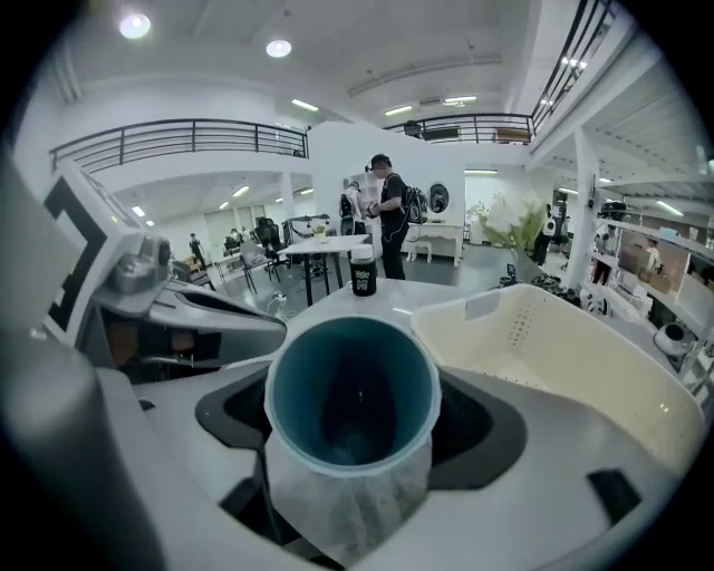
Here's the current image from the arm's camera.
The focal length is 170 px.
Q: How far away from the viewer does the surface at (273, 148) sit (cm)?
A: 342.7 centimetres
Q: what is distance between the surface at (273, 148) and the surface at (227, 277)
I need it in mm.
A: 3466 millimetres
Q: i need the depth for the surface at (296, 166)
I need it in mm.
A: 3920 millimetres
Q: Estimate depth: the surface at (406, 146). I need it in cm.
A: 279.5 centimetres
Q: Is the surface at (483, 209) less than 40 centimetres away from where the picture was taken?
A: Yes
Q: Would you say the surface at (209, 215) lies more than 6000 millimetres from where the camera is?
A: No
